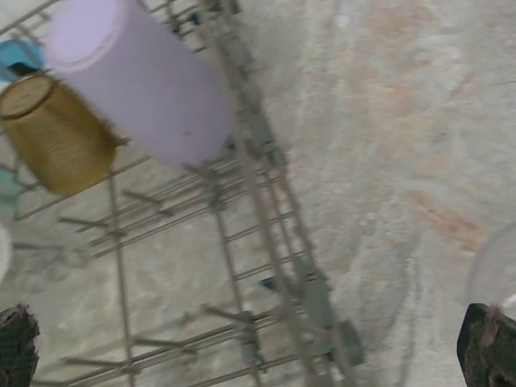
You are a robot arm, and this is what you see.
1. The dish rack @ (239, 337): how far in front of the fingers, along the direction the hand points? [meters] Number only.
0.157
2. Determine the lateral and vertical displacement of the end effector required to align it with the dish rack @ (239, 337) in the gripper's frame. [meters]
0.003 left, 0.170 down
